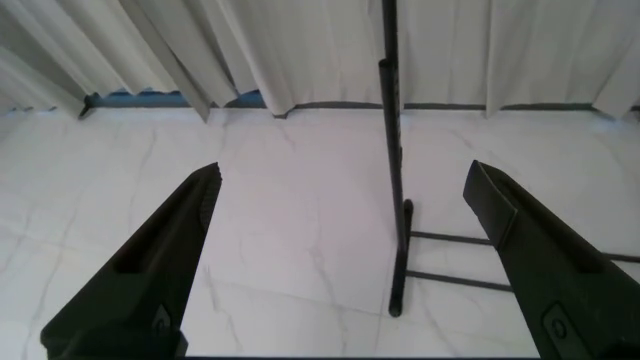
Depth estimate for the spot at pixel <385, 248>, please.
1.12 m

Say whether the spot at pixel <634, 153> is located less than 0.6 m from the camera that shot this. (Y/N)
N

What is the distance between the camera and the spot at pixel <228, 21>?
1.24 m

